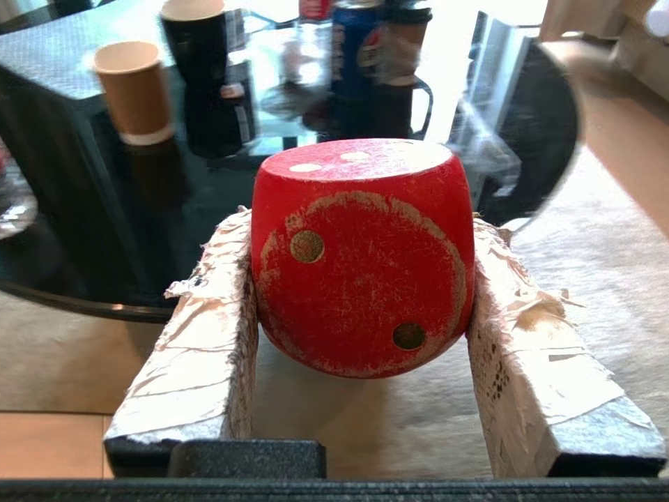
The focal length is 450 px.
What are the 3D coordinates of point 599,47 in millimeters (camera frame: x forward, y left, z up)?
(1769, -1029, 791)

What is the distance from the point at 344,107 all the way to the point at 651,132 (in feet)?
4.115

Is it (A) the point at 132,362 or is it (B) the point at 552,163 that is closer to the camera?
(B) the point at 552,163

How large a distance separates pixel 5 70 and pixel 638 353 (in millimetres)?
1145

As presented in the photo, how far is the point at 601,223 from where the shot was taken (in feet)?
3.550

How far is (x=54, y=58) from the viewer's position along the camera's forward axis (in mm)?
637

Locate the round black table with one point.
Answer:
[82,230]

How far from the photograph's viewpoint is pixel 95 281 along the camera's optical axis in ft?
1.208

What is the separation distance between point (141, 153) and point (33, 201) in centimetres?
11.9

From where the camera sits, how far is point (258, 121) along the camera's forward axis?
1.779 ft

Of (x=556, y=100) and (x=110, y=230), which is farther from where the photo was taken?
(x=556, y=100)

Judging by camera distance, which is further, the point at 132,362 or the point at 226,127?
the point at 132,362

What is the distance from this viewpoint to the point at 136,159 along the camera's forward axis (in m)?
0.483

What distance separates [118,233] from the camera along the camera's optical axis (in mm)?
407

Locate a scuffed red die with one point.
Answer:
(364,259)

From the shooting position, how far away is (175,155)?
0.489 m

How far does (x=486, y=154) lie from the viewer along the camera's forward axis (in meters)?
0.512

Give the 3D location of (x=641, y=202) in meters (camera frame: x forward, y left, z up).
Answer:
(1.149, -0.772, 0.122)

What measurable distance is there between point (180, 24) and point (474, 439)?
0.729m
